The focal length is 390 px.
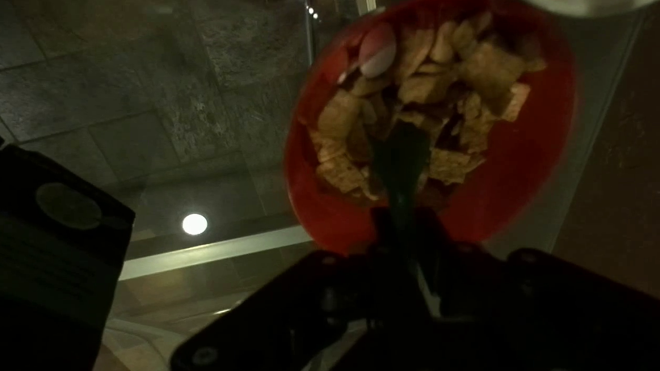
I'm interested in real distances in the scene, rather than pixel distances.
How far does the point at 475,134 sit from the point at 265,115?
890mm

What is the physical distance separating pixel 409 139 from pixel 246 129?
0.908 metres

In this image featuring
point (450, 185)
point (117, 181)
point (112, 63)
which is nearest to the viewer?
point (450, 185)

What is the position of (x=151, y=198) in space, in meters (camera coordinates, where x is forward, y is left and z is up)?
(1.078, 0.496, -0.035)

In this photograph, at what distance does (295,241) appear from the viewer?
24.7cm

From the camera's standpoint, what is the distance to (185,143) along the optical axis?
1012 mm

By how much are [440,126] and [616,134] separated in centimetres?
19.5

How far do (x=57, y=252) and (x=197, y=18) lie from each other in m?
0.825

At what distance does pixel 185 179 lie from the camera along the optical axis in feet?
3.516

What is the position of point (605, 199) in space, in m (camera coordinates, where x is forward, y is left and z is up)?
(0.306, -0.220, -0.011)

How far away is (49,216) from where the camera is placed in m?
0.147

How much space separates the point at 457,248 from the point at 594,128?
0.471 feet

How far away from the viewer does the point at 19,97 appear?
2.766ft

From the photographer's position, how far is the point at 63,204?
0.156 meters

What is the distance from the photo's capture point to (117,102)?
2.970 ft

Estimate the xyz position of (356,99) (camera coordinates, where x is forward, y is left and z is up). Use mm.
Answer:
(163, -11, 36)

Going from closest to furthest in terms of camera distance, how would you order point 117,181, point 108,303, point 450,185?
point 108,303
point 450,185
point 117,181

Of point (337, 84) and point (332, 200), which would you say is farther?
point (332, 200)

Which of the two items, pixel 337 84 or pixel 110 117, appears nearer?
pixel 337 84

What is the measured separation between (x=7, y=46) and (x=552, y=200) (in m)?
0.998

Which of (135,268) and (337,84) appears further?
(135,268)

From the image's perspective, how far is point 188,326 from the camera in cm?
126.2

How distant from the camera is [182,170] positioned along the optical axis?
1054 mm
